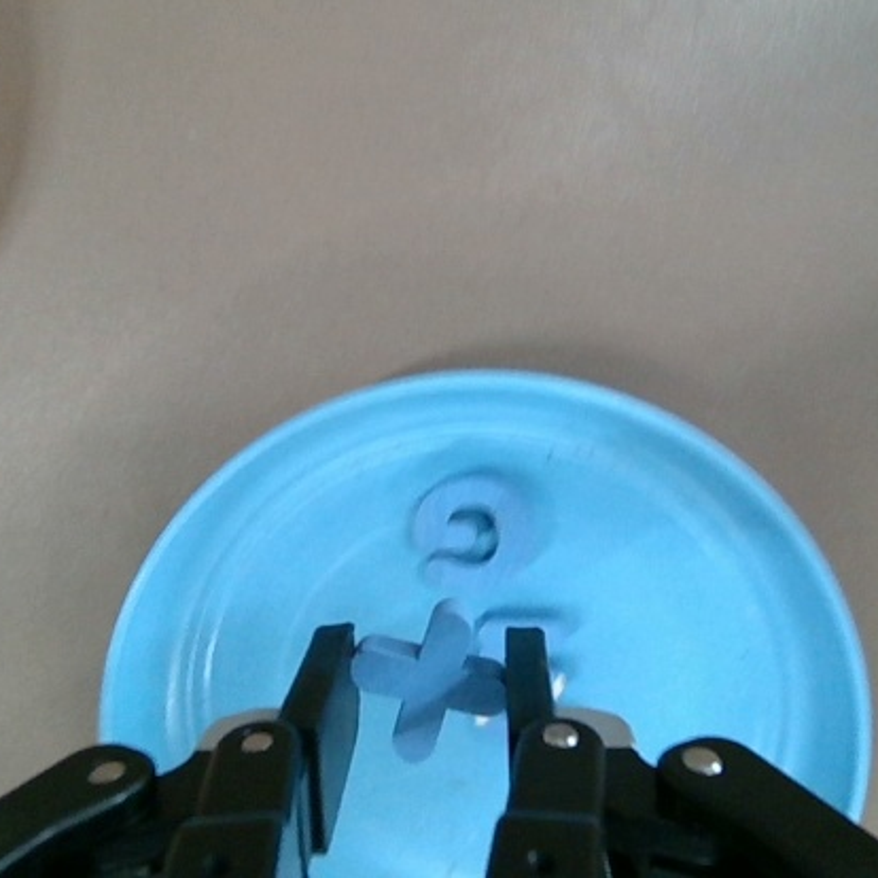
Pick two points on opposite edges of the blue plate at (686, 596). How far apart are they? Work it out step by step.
True size ≈ 17.4 cm
Opposite edges: (149, 557), (845, 605)
Apparent size = √((845 - 149)² + (605 - 557)²) = 698 px
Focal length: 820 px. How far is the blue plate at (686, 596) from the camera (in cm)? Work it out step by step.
Depth = focal length · true size / apparent size = 820 · 17.4 / 698 = 20.4 cm
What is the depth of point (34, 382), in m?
0.226
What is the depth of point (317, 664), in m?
0.141
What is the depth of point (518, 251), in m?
0.221
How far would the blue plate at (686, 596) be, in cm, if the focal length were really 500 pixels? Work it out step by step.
Depth = focal length · true size / apparent size = 500 · 17.4 / 698 = 12.5 cm
